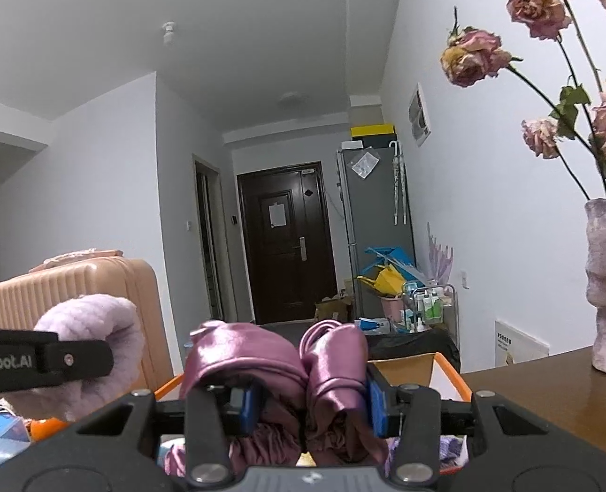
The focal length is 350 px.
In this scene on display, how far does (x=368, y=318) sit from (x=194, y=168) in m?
2.252

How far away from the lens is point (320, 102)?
3978mm

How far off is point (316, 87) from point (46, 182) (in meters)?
2.948

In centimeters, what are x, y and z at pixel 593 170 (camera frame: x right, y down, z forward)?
(66.1, -20.0, 58.7)

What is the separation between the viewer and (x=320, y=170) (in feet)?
15.425

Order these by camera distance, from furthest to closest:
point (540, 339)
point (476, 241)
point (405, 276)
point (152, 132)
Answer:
point (152, 132)
point (405, 276)
point (476, 241)
point (540, 339)

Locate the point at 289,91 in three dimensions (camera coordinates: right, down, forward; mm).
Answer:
(-157, -1711, 3586)

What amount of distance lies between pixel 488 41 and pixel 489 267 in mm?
1268

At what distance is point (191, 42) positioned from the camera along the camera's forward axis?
2.354 metres

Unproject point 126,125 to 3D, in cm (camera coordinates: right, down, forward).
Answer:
(-151.6, -108.2, 263.0)

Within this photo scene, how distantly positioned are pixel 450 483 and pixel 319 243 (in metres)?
4.672

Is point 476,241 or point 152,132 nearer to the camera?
point 476,241

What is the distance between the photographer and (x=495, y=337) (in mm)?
1267

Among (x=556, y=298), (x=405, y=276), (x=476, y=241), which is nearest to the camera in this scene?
(x=556, y=298)

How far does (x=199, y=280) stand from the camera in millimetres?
3259

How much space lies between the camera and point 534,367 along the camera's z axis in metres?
0.411

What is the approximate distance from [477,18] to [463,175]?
2.487 ft

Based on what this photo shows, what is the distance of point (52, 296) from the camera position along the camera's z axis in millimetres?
379

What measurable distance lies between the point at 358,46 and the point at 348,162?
3.371 ft

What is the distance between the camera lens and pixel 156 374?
0.445 meters

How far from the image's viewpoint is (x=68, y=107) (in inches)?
105.88

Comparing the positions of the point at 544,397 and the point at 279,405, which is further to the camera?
the point at 544,397

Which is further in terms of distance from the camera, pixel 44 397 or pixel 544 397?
pixel 544 397
